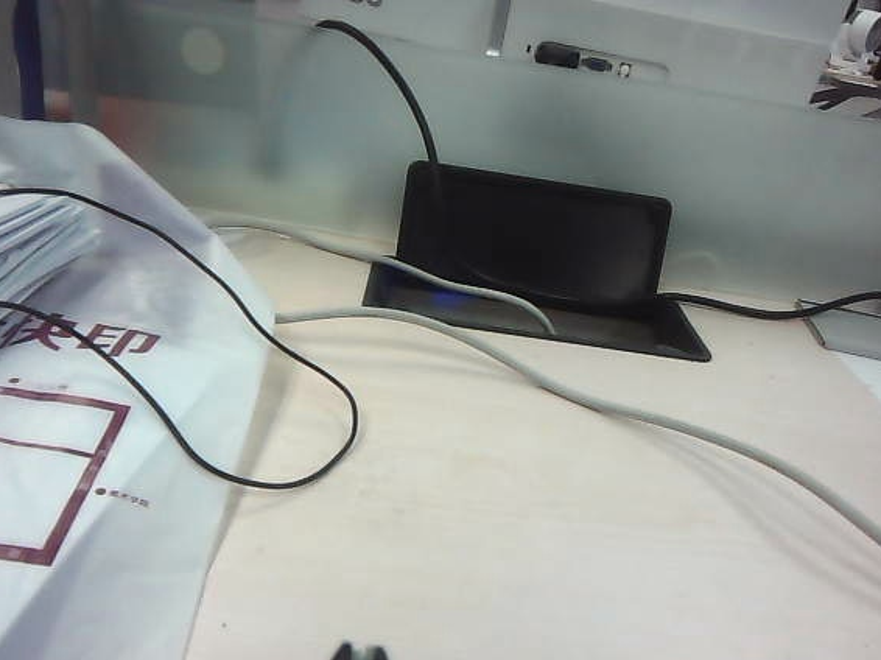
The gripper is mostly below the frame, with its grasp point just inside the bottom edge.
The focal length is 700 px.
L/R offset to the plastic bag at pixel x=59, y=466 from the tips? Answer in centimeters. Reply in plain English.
About 14 cm left, I think.
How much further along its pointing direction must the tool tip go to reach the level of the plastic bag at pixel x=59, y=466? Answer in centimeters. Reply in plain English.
17 cm in the pointing direction.
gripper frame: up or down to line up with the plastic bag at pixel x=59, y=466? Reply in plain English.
Go down.
